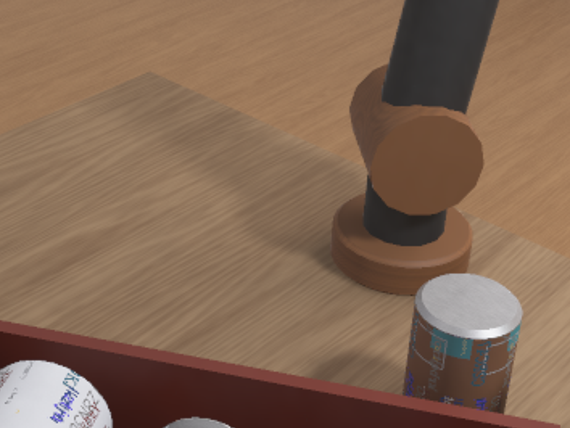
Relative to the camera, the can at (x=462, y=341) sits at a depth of 85 cm.
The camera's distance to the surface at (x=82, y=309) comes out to 102 cm.
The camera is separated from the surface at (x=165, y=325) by 101 cm.
